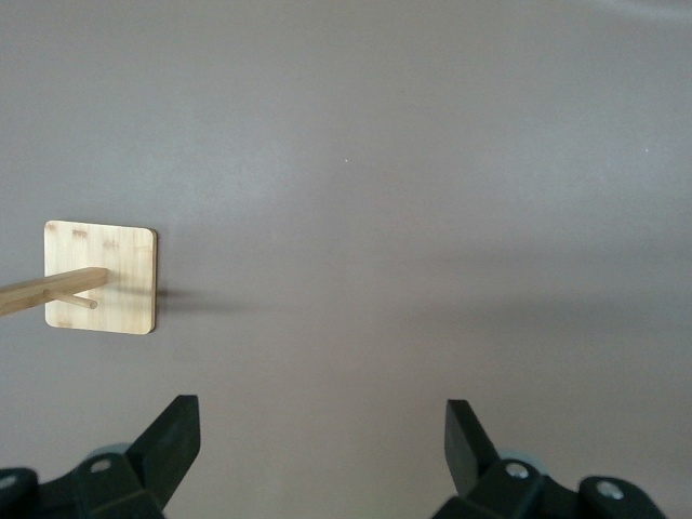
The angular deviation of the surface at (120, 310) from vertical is 90°.
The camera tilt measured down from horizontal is 84°.
